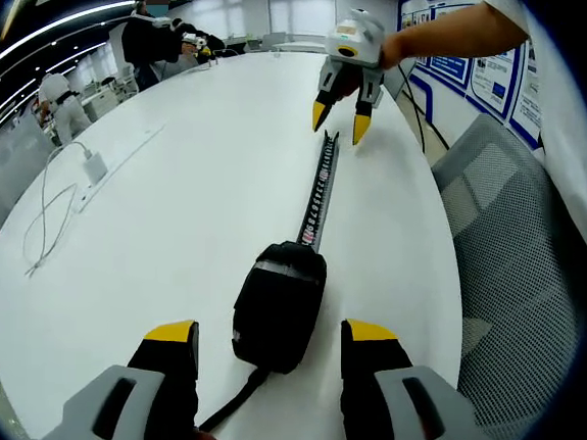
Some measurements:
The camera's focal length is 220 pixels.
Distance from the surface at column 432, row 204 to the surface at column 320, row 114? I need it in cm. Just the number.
21.7
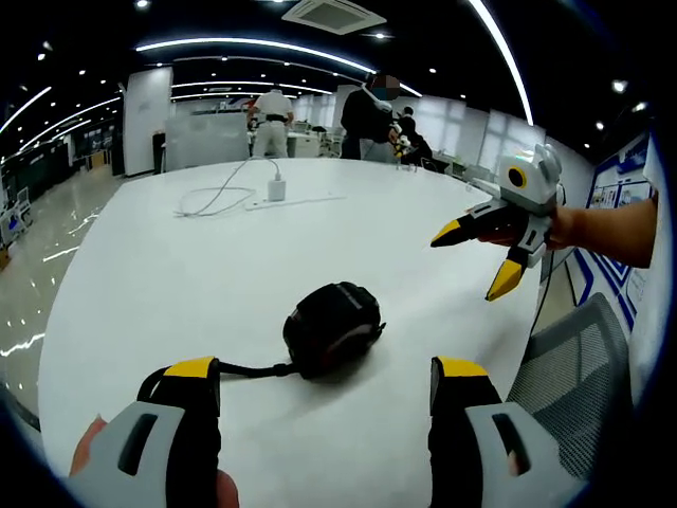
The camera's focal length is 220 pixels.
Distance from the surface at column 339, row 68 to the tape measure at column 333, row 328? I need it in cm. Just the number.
606.3
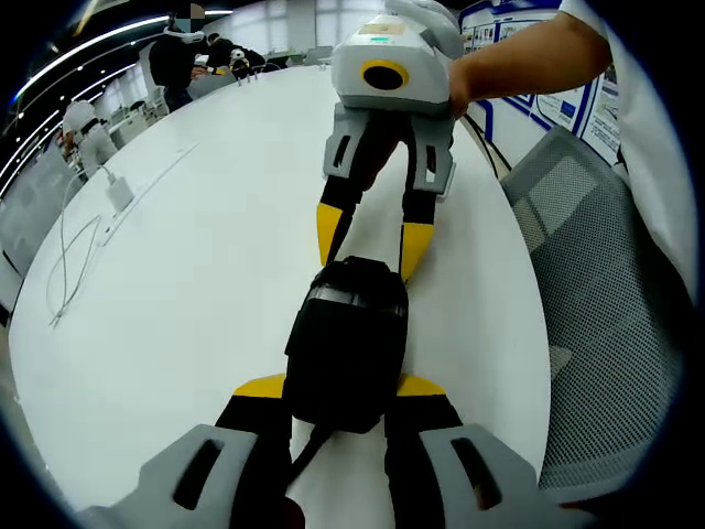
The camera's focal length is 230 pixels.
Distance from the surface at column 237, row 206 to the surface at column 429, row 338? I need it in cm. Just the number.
23.8
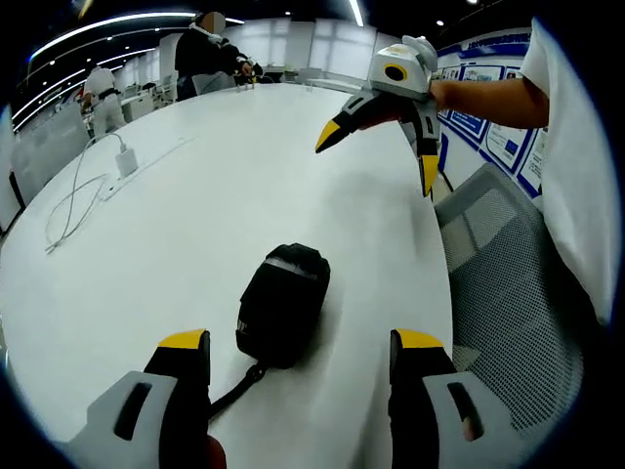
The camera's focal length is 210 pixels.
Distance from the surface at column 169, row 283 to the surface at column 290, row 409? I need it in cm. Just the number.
16.8
